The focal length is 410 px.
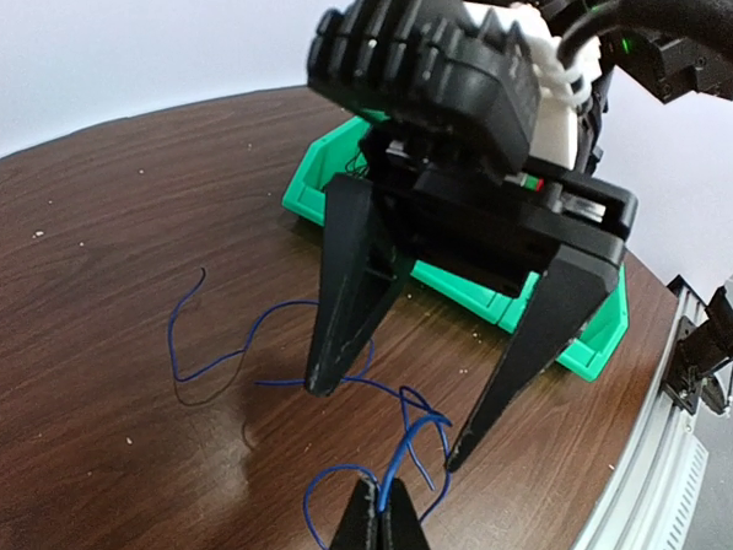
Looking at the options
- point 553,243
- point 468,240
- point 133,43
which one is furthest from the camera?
point 133,43

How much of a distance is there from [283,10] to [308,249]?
0.421 meters

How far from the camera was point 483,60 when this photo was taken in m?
0.057

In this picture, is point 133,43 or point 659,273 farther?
point 659,273

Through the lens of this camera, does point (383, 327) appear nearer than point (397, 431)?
No

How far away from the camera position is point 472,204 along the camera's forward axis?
125mm

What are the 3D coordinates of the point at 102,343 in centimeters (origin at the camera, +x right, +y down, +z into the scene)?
(-21.0, 5.3, 28.0)

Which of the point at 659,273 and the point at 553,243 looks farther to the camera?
the point at 659,273

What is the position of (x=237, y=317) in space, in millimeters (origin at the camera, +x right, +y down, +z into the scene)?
(-109, 35, 335)

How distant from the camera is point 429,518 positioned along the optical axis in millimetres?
264

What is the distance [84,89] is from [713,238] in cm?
100.4

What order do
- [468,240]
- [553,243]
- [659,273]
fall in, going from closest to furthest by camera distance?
[553,243], [468,240], [659,273]

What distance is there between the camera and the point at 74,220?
0.347 m

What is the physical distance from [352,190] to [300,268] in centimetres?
25.6

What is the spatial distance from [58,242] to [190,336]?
17.8cm

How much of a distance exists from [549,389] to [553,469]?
0.280 ft

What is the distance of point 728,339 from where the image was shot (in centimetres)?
36.9

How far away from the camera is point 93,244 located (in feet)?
1.103

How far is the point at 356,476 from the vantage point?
0.274 m

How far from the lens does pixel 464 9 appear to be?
5.9 cm

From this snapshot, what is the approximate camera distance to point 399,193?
138 millimetres

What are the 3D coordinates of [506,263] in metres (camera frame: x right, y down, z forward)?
(0.056, -0.005, 0.158)

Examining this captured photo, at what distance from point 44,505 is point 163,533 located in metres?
0.088
